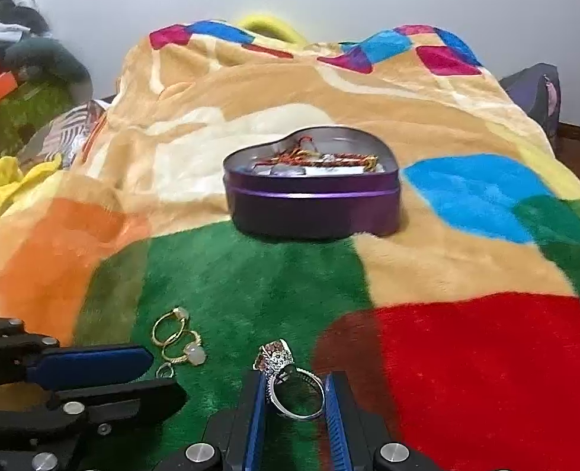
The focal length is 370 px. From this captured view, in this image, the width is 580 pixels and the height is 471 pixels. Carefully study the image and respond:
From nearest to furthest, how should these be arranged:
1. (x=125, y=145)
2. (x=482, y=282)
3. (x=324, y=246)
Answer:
(x=482, y=282) → (x=324, y=246) → (x=125, y=145)

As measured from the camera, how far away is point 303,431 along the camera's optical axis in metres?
0.118

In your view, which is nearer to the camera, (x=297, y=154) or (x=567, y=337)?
(x=567, y=337)

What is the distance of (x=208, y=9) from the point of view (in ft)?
4.343

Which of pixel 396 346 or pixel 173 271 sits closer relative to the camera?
pixel 396 346

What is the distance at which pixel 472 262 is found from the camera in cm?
16.0

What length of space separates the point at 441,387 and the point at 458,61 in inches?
27.50

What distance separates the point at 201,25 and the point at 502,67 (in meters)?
1.268

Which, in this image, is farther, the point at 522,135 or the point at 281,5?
the point at 281,5

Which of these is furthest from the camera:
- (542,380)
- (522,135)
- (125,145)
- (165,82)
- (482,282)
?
(165,82)

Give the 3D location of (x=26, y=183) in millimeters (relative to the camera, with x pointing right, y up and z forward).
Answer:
(-471, 113, 533)

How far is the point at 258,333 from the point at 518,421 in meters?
0.114

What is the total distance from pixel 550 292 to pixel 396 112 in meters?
0.233

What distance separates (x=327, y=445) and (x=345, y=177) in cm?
12.0

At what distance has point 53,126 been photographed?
107.8 cm

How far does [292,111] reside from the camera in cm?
34.1

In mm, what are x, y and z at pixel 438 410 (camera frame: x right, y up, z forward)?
(54, -61, 112)

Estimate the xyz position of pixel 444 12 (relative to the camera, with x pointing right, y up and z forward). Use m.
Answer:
(0.605, 0.927, 1.187)

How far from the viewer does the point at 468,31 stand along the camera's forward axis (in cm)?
121.5

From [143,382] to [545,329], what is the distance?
16.6cm

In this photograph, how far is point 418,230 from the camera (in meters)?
0.190

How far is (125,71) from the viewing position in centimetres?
69.9

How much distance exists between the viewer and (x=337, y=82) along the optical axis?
36.9 cm
